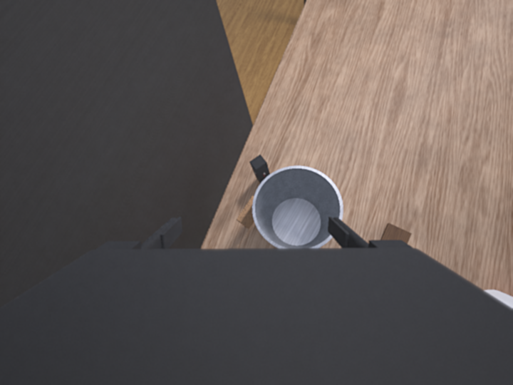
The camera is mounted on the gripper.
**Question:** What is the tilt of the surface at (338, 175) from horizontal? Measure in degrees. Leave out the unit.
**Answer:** 0

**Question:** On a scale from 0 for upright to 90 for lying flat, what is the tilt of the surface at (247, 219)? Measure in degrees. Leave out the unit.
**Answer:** 0

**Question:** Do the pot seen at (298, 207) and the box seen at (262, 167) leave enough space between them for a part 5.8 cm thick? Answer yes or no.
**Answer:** no

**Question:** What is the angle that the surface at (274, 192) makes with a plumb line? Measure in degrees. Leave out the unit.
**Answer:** 9

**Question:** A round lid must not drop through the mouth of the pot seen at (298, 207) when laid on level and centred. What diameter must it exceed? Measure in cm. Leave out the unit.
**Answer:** 9.4

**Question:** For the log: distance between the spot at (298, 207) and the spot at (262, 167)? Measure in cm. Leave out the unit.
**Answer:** 8.3

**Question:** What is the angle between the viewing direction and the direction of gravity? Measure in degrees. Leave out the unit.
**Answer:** 21

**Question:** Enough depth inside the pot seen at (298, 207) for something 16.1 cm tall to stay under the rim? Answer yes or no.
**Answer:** no

